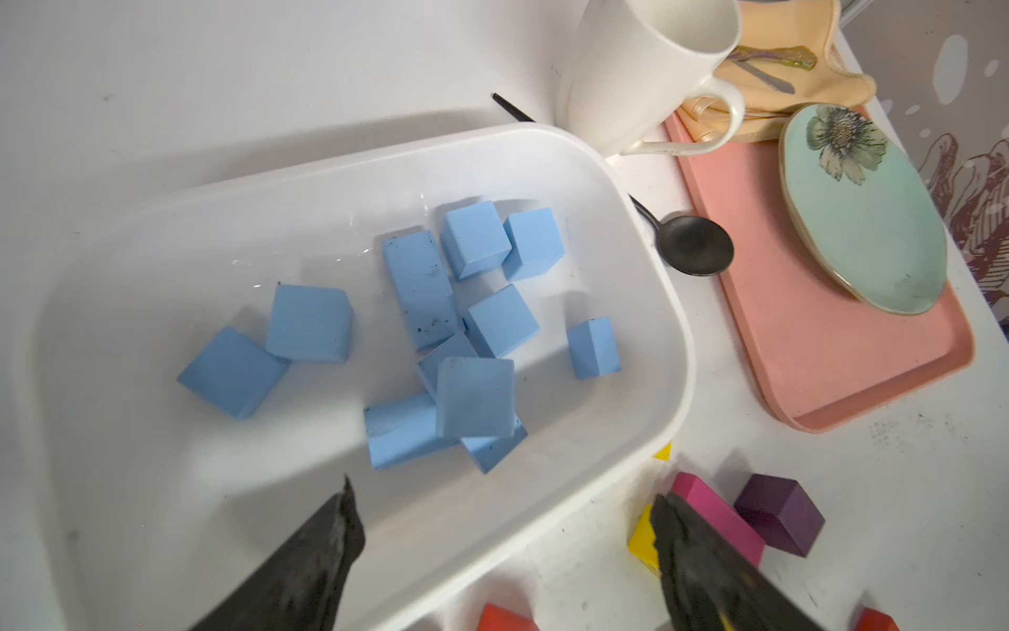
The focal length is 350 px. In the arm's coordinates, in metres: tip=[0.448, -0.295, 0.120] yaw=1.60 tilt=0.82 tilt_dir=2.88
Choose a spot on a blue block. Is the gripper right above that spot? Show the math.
Blue block: at (233, 373)
Going straight down, the gripper lands at: (445, 468)
Error right in the image ≈ -0.102 m
Error up in the image ≈ 0.042 m
Image right, in the arm's axes = (cos(yaw), sin(yaw)) = (cos(1.60), sin(1.60)) = (-0.029, 1.000)
Image up, in the arm's axes = (-sin(yaw), cos(yaw)) = (-1.000, -0.029)
Move = error right · image right + error up · image up = -0.102 · (-0.029, 1.000) + 0.042 · (-1.000, -0.029) = (-0.039, -0.103) m
Target = tip + move = (0.448, -0.295) + (-0.039, -0.103) = (0.409, -0.398) m
Distance to move = √((-0.039)² + (-0.103)²) = 0.110 m
Lined up (within 0.02 m)? 0.110 ≥ 0.02, so no
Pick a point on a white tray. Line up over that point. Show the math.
White tray: at (187, 489)
Going straight down, the gripper lands at: (445, 468)
Error right in the image ≈ -0.113 m
Error up in the image ≈ -0.005 m
Image right, in the arm's axes = (cos(yaw), sin(yaw)) = (cos(1.60), sin(1.60)) = (-0.029, 1.000)
Image up, in the arm's axes = (-sin(yaw), cos(yaw)) = (-1.000, -0.029)
Move = error right · image right + error up · image up = -0.113 · (-0.029, 1.000) + (-0.005) · (-1.000, -0.029) = (0.008, -0.113) m
Target = tip + move = (0.448, -0.295) + (0.008, -0.113) = (0.456, -0.408) m
Distance to move = √(0.008² + (-0.113)²) = 0.113 m
Lined up before moving (within 0.02 m)? 0.113 ≥ 0.02, so no
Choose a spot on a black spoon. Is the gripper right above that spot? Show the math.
Black spoon: at (695, 246)
Going straight down, the gripper lands at: (445, 468)
Error right in the image ≈ 0.177 m
Error up in the image ≈ 0.139 m
Image right, in the arm's axes = (cos(yaw), sin(yaw)) = (cos(1.60), sin(1.60)) = (-0.029, 1.000)
Image up, in the arm's axes = (-sin(yaw), cos(yaw)) = (-1.000, -0.029)
Move = error right · image right + error up · image up = 0.177 · (-0.029, 1.000) + 0.139 · (-1.000, -0.029) = (-0.144, 0.173) m
Target = tip + move = (0.448, -0.295) + (-0.144, 0.173) = (0.304, -0.122) m
Distance to move = √((-0.144)² + 0.173²) = 0.225 m
Lined up (within 0.02 m)? 0.225 ≥ 0.02, so no
